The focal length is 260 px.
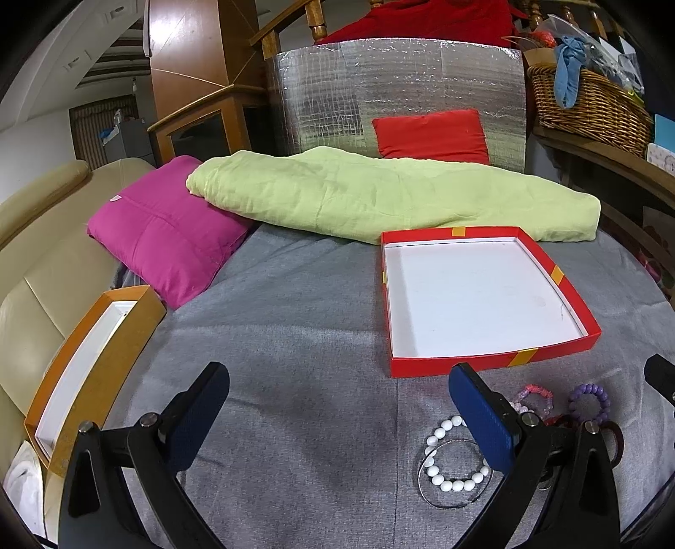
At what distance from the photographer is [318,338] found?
295mm

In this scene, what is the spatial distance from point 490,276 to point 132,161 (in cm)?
119.1

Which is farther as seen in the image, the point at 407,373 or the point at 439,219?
the point at 439,219

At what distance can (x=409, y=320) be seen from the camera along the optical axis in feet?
0.950

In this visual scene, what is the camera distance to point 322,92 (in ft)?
2.544

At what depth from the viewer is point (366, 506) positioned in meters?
0.145

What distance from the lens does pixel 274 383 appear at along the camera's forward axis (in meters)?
0.250

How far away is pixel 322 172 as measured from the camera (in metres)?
0.524

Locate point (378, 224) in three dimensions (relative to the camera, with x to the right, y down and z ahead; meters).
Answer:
(0.070, -0.110, 0.423)

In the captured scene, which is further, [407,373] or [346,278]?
[346,278]

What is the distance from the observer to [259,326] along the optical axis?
323 mm

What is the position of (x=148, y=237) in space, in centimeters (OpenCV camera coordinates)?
(-36.0, -10.0, 39.2)

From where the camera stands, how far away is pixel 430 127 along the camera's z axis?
744mm

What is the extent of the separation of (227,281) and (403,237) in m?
0.305

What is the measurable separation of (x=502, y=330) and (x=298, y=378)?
23.1cm

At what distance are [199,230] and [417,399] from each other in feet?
1.505

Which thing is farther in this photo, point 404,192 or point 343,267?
point 404,192
